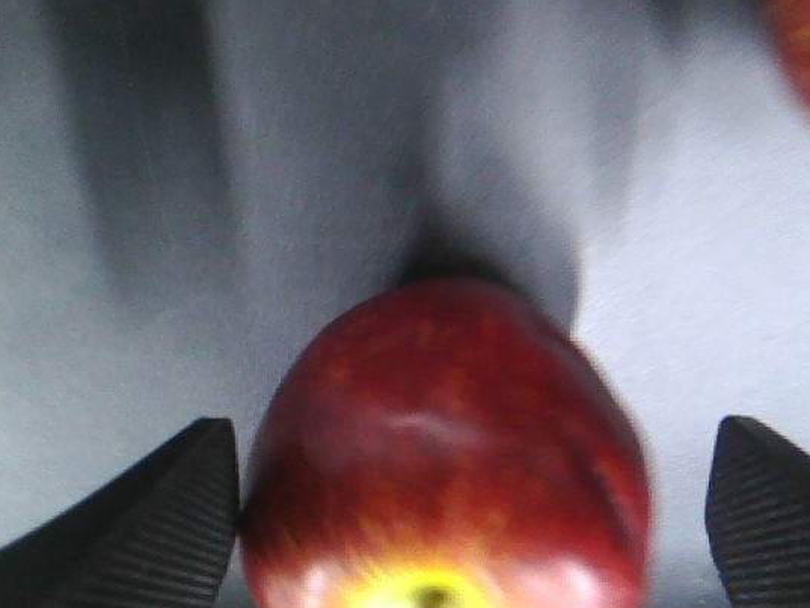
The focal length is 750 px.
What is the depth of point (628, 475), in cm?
11.9
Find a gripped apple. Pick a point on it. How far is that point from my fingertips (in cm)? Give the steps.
Where the fingertips would meet: at (478, 476), depth ≈ 12.0 cm
Gripped apple: at (444, 518), depth ≈ 10.6 cm
Ahead = object depth − fingertip depth = 10.6 − 12.0 = -1.4 cm
Right of the fingertips ≈ -0.5 cm
Down from the fingertips ≈ 0.2 cm
Straight-line distance = √(ahead² + right² + down²) = √((-1.4)² + (-0.5)² + 0.2²) = 1.5 cm
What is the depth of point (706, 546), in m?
0.221
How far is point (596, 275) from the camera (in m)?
0.179
